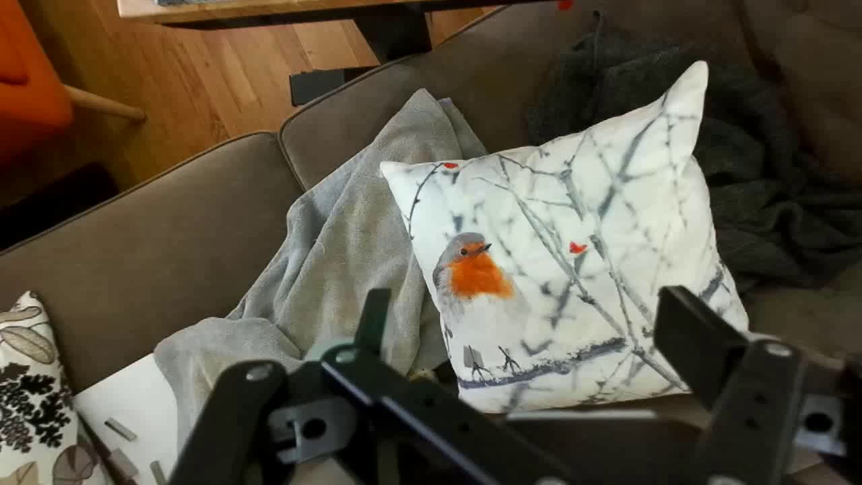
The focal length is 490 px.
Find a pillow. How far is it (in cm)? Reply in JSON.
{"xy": [557, 226], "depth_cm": 61.5}
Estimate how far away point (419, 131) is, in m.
0.821
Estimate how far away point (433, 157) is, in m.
0.803
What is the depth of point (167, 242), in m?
0.913
